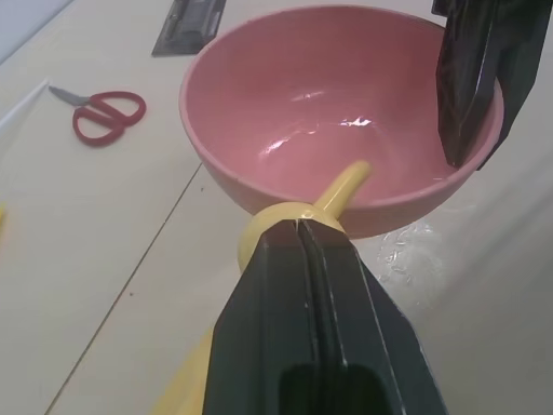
nearest pick (the spot at pixel 422,284, the spot at pixel 375,226):
the spot at pixel 375,226
distance from camera to the spot at pixel 319,308:
64 millimeters
the spot at pixel 326,218 depth from viewpoint:
104 millimeters
the spot at pixel 365,9 depth value:
207 millimeters
the spot at pixel 375,226–the spot at pixel 12,158 distance:
425 millimeters
the spot at pixel 319,308 / the spot at pixel 422,284 distance:
255 millimeters
